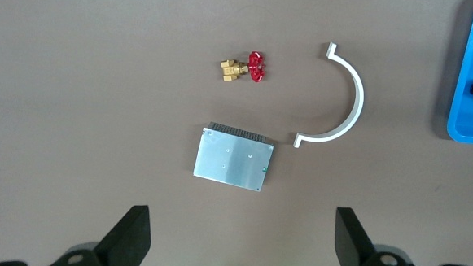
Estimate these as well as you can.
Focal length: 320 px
Report the red valve located at 255,65's offset above or below the gripper's aim line in the gripper's own frame. (in inches) Answer in a sentence.
Answer:
According to the wrist camera, the red valve located at 255,65 sits relative to the claw's center line at 3.8 in up.
How deep is the red valve located at 255,65 relative to the fingertips, in the gripper's pointing direction? (in inches) Answer in a sentence.
Answer:
The axial distance from the jaws to the red valve located at 255,65 is 14.6 in.
